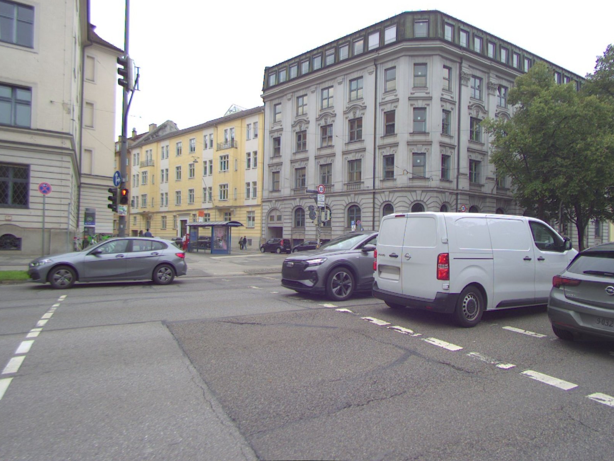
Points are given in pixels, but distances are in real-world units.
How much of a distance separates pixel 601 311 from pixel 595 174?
26.7 metres

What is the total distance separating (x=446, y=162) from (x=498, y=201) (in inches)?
328

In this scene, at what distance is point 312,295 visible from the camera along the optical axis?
29.7 ft

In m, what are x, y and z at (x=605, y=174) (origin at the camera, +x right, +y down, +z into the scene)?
(19.77, -3.58, 25.12)

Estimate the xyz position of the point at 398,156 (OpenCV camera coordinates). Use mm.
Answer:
(8744, -6753, 36238)

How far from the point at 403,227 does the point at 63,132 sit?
2159cm

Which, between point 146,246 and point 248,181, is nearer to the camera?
point 146,246

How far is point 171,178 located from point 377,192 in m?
38.3

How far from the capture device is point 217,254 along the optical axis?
27322 mm

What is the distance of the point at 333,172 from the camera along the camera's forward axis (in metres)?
41.2

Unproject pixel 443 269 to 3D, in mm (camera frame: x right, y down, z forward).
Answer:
(2111, 574, 5861)

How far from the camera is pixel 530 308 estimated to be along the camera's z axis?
5127 mm

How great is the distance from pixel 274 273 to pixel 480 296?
10270mm

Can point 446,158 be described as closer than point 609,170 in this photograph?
No

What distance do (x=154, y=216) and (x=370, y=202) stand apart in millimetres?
42203

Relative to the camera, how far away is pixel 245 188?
169 feet

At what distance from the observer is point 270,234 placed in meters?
48.9

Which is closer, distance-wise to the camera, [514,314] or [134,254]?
[514,314]

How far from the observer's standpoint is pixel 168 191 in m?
62.5

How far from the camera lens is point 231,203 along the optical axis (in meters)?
51.4

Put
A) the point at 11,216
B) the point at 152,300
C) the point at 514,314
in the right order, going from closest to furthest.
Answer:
the point at 514,314, the point at 152,300, the point at 11,216

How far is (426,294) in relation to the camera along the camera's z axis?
5.65 metres

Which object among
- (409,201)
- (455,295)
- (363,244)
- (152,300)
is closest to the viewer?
(455,295)
